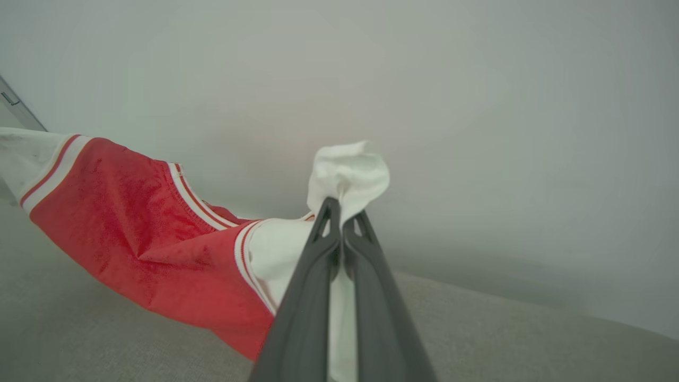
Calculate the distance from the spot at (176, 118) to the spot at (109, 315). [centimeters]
31.0
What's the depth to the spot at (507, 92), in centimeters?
28.1
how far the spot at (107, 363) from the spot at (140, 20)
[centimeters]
41.8
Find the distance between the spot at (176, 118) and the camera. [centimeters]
43.9
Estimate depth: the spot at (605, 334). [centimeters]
26.3
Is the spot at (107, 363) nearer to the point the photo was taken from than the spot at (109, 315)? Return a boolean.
true
